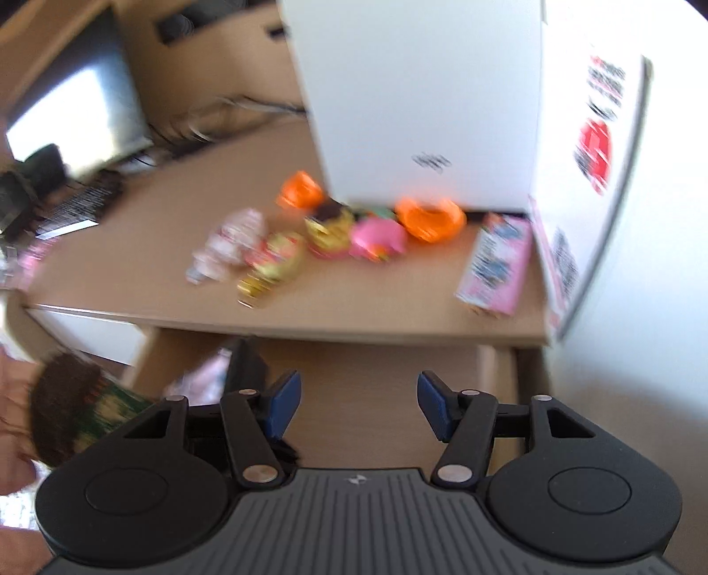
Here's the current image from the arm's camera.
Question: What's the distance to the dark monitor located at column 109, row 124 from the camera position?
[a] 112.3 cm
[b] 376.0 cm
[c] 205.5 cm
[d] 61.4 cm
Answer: d

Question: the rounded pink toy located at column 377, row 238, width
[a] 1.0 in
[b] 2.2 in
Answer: b

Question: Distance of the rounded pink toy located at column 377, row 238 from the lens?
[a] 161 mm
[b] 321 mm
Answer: b

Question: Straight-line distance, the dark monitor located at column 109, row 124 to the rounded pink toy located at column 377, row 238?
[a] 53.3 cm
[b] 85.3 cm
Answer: b

